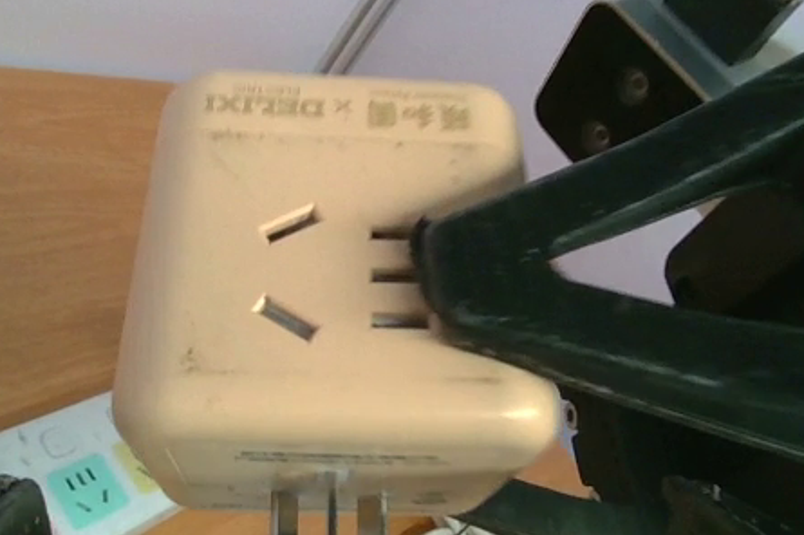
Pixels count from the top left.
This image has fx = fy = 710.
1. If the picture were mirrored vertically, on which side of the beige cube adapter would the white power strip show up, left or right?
left
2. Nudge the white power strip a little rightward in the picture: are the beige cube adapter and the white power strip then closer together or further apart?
closer together
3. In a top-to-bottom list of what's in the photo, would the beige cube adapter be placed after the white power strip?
no
